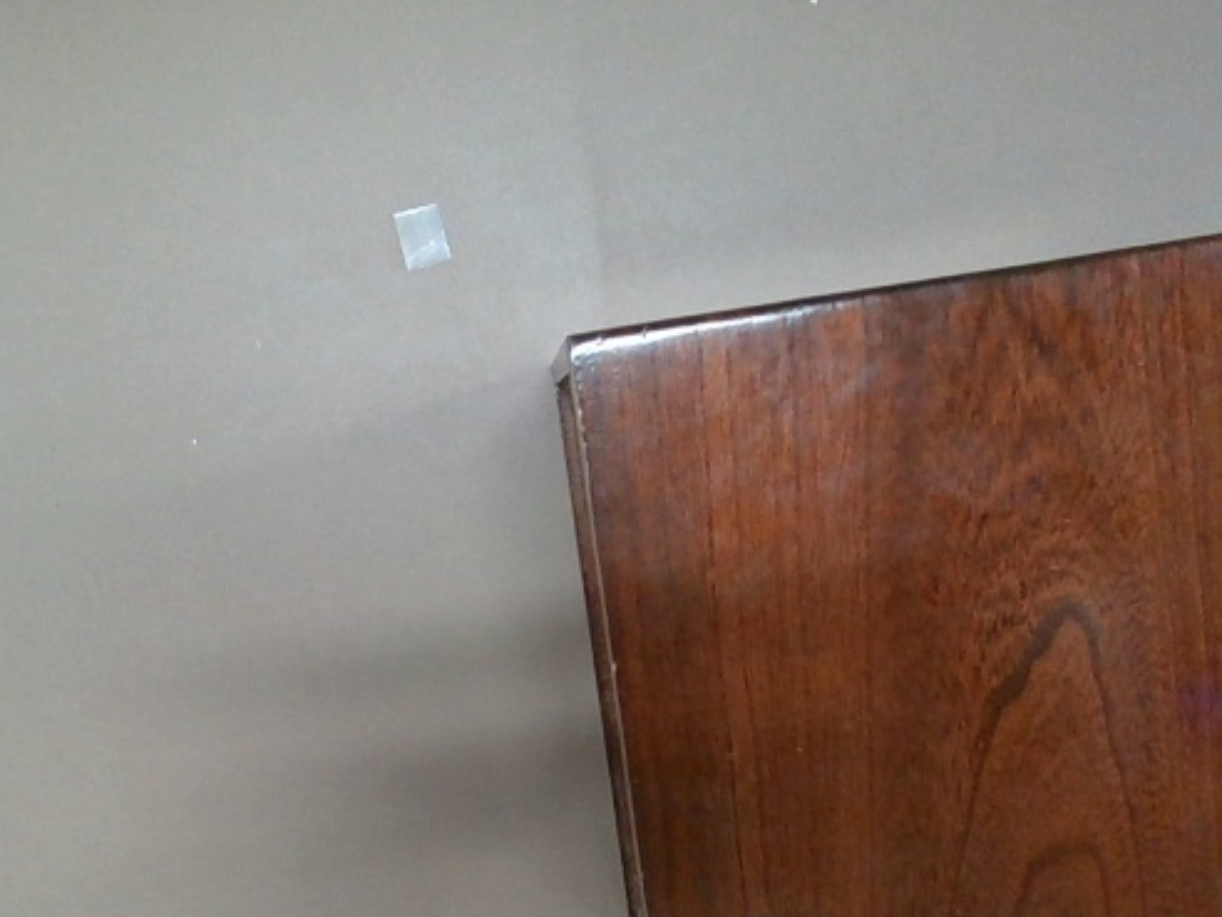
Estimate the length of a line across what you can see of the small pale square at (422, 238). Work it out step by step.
True size ≈ 3.1 cm
Endpoints: (415, 207), (430, 267)
Size in pixels = √((430 - 415)² + (267 - 207)²) = 62 px
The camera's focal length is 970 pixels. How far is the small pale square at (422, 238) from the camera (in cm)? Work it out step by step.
Depth = focal length × true size / size in pixels = 970 × 3.1 / 62 = 48.5 cm
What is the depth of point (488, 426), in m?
0.52
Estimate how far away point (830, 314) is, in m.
0.31
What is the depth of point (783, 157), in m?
0.49
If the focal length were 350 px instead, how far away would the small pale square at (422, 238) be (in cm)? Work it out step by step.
Depth = focal length × true size / size in pixels = 350 × 3.1 / 62 = 17.5 cm
